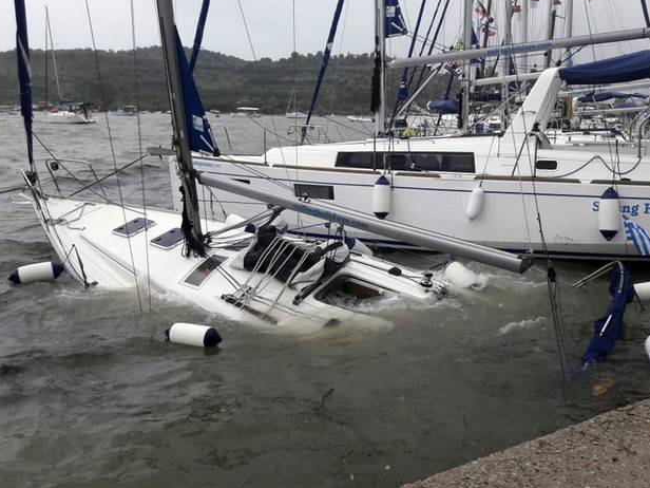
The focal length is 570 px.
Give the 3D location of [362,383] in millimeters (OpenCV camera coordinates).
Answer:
(343, 1277, 5225)

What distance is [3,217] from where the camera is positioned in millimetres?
13424

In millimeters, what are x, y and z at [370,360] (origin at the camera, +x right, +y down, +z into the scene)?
(457, 1156, 5671)

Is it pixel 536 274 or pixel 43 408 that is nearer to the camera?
pixel 43 408

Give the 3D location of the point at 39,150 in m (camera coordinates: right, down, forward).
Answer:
(-13.97, -4.58, 28.55)

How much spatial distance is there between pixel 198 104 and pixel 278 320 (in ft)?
8.47

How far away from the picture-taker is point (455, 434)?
4.37m

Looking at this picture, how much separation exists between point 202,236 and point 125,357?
1844mm

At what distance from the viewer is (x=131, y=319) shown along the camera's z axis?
677cm

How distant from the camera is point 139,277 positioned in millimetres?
7308

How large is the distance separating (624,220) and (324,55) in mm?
6705

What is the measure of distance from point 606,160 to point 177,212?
6.81m

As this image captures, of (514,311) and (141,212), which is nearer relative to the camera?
(514,311)

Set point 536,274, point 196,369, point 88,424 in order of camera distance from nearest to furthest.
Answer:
point 88,424
point 196,369
point 536,274

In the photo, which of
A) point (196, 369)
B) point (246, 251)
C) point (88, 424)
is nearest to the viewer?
point (88, 424)

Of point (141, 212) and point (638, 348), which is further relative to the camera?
point (141, 212)

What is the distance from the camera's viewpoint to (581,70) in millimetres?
8467

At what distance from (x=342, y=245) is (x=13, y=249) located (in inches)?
277

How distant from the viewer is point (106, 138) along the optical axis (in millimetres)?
37774

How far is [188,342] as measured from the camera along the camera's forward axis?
233 inches

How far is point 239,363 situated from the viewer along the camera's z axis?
5688 mm

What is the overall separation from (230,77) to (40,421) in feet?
45.8

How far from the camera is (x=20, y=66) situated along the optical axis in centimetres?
707
